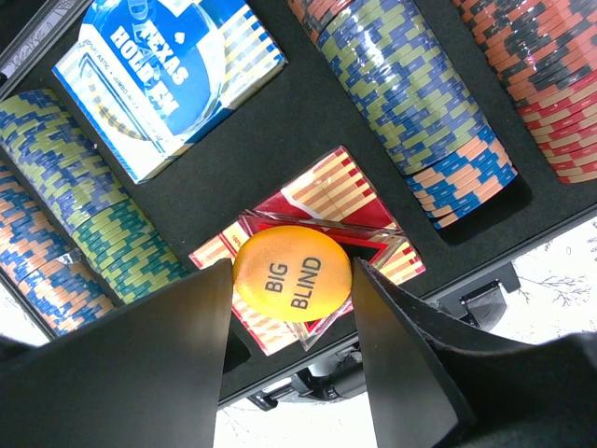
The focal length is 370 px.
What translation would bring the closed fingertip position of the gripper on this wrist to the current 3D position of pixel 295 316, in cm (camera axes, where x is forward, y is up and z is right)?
(-0.2, -1.9, 0.1)

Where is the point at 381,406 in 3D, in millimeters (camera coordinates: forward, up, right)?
(103, -51, 24)

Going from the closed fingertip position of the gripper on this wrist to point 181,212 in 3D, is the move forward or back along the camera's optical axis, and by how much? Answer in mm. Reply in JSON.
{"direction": "forward", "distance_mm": 32}

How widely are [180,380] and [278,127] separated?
0.378 feet

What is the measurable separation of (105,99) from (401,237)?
143 mm

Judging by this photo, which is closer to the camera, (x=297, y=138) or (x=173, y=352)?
(x=173, y=352)

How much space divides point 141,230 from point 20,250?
6.9cm

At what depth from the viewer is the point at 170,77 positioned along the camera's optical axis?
0.503 ft

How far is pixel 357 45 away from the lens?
0.135m

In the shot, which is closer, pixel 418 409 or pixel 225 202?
pixel 418 409

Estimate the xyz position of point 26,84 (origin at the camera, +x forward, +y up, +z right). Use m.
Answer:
(0.181, 0.070, -0.135)

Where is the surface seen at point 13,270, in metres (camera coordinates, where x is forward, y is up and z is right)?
(0.190, -0.024, -0.149)

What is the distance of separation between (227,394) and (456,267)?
0.142 meters

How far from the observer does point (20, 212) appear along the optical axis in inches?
7.53

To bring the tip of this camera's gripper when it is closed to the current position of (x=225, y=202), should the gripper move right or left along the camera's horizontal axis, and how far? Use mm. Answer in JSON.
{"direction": "left", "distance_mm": 32}

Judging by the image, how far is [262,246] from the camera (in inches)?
5.44

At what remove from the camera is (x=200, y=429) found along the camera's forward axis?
0.325 ft

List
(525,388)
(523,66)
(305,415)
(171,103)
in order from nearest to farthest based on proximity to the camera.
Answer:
1. (525,388)
2. (523,66)
3. (171,103)
4. (305,415)

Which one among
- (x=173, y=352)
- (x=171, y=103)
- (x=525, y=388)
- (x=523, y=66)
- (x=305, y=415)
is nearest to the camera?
(x=525, y=388)

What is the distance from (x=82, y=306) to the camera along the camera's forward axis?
0.195m

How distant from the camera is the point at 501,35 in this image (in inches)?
5.20

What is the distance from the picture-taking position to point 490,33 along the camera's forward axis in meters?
0.134

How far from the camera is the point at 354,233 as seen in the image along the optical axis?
0.501 ft

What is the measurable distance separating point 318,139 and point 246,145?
0.033 m

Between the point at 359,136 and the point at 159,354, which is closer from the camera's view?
the point at 159,354

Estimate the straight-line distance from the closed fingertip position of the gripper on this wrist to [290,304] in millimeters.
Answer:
14

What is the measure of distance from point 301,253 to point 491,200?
86 millimetres
